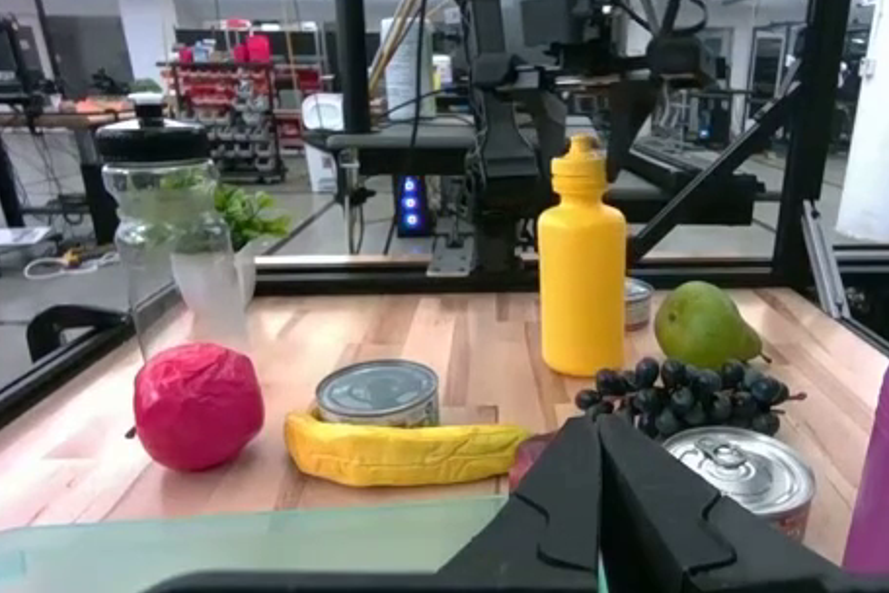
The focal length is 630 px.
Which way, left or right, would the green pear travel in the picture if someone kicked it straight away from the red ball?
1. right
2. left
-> 1.
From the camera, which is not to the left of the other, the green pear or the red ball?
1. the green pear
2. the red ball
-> 1.
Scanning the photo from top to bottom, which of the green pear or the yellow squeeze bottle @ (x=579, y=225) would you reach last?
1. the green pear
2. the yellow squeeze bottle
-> 1.
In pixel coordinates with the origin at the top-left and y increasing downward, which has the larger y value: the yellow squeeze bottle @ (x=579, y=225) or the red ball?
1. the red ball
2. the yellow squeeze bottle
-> 1.
